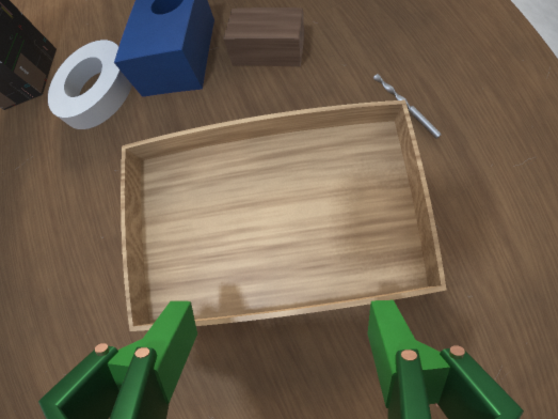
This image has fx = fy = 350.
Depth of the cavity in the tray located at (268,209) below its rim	1.9 centimetres
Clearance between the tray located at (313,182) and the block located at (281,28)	4.3 centimetres
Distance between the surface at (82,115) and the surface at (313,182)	15.0 centimetres
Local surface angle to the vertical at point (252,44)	0 deg
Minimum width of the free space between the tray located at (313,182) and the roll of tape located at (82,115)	4.4 centimetres
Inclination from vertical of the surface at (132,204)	0 deg
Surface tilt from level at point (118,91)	90 deg
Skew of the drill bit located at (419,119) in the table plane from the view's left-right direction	50 deg
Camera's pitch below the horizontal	75 deg
